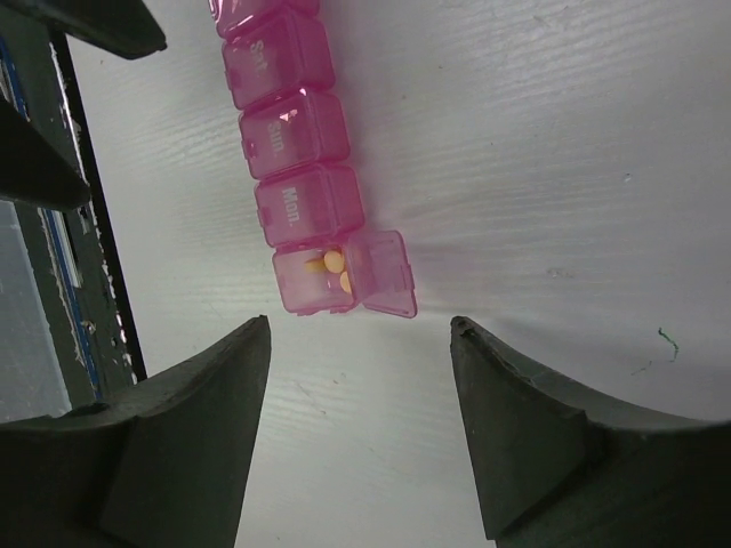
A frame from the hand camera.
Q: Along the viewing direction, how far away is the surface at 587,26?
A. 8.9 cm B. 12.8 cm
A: B
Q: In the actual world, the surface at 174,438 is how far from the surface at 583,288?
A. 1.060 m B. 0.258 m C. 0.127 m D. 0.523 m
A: C
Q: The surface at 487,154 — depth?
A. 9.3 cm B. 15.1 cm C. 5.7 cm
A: B
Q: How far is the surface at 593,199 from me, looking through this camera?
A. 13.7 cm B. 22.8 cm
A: A
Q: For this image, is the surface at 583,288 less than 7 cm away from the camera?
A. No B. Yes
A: A
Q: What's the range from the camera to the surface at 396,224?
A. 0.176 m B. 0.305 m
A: A
